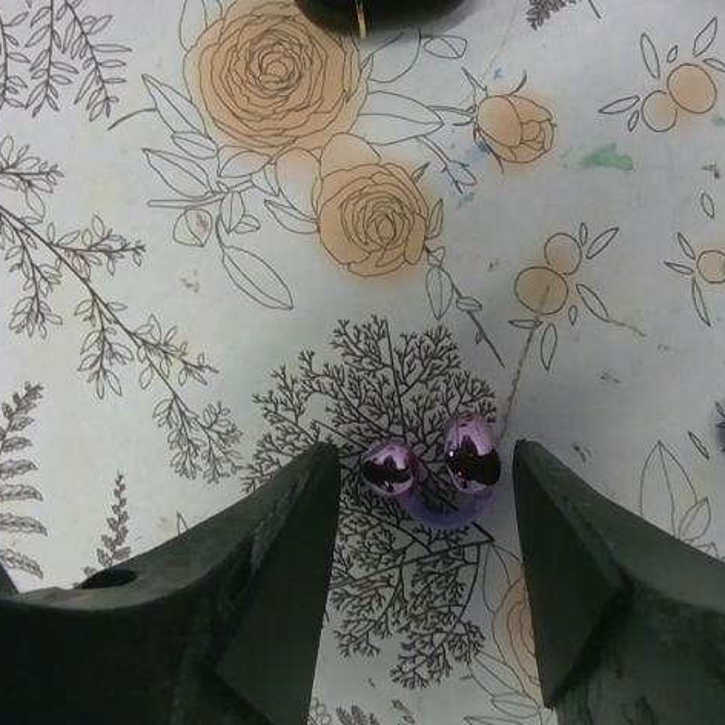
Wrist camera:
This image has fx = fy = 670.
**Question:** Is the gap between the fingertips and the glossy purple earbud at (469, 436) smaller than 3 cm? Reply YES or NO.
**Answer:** YES.

